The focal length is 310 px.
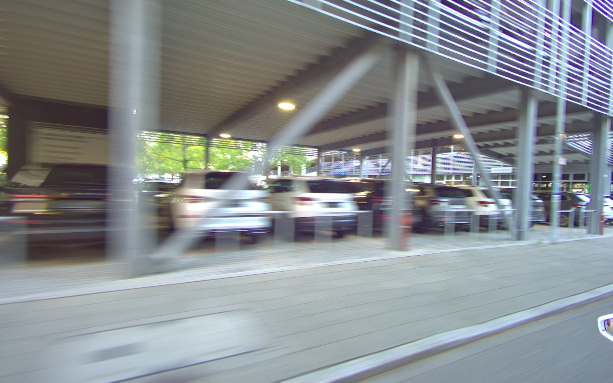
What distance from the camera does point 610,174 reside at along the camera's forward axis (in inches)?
960

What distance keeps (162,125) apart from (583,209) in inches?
954

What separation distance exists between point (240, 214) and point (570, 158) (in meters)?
29.9

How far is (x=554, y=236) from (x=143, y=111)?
1132cm

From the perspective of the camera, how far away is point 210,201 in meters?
4.97

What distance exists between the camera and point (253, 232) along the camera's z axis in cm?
704

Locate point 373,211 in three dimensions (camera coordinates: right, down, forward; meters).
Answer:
(1.74, 0.46, 8.46)

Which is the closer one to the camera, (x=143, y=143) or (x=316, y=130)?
(x=143, y=143)

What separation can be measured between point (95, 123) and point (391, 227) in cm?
1723

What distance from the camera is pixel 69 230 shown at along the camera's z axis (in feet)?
15.5

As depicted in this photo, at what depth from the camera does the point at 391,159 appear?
7144mm

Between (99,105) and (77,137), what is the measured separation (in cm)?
198

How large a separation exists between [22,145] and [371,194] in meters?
17.6

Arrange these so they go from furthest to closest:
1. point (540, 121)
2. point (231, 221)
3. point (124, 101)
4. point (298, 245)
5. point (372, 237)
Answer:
point (540, 121) → point (372, 237) → point (298, 245) → point (231, 221) → point (124, 101)

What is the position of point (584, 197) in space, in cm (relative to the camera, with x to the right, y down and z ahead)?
(1072, 14, 1224)

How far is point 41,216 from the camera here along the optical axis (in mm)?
4710

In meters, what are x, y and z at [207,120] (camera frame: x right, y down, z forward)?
(-6.69, -4.62, 20.69)

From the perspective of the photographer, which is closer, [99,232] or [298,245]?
[99,232]

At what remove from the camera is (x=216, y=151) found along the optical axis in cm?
4388

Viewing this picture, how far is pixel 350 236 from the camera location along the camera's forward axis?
8104 mm

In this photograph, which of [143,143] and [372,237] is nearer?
[143,143]

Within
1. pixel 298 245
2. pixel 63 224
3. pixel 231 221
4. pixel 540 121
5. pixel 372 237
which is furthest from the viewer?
pixel 540 121

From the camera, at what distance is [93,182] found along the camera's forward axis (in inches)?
200
